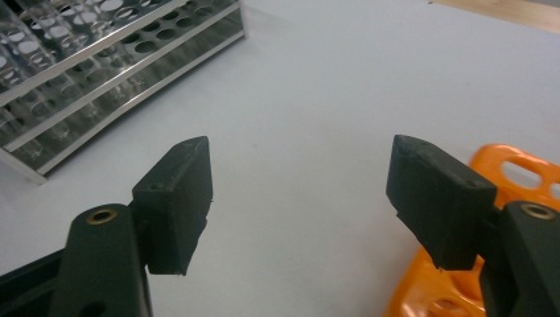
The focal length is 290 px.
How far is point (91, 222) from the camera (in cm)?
6.5
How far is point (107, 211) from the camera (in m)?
0.068
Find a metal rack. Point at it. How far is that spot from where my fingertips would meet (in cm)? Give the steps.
Where the fingertips would meet: at (302, 175), depth ≈ 11.2 cm
Metal rack: at (123, 66), depth ≈ 23.7 cm
Ahead = object depth − fingertip depth = 23.7 − 11.2 = 12.5 cm
Right of the fingertips ≈ -13.9 cm
Down from the fingertips ≈ -8.3 cm
Distance = √(ahead² + right² + down²) = √(12.5² + (-13.9)² + (-8.3)²) = 20.5 cm
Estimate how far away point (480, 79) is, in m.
0.258
